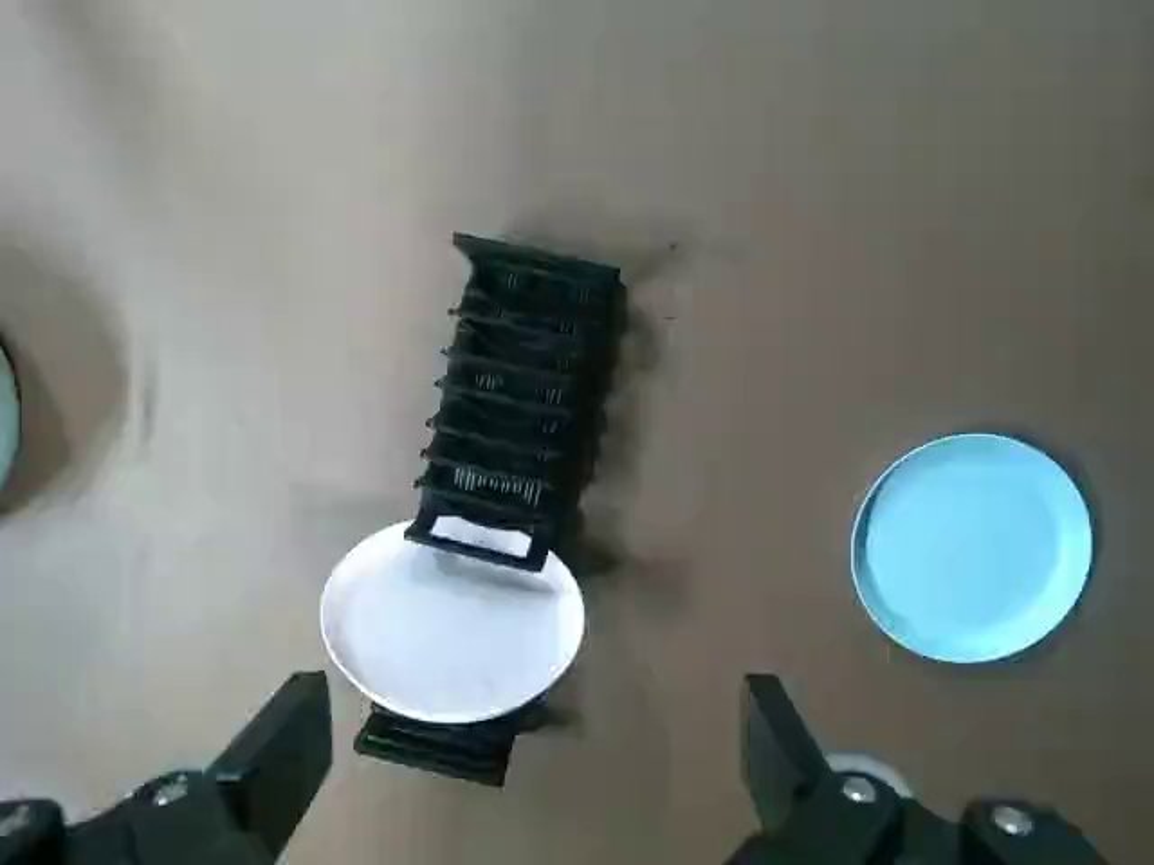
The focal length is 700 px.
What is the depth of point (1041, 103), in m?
0.525
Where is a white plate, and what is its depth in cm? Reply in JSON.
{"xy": [451, 638], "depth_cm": 49.5}
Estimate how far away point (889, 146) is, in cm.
53.5
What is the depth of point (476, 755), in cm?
53.4
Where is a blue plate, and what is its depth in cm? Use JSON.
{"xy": [970, 554], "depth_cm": 56.1}
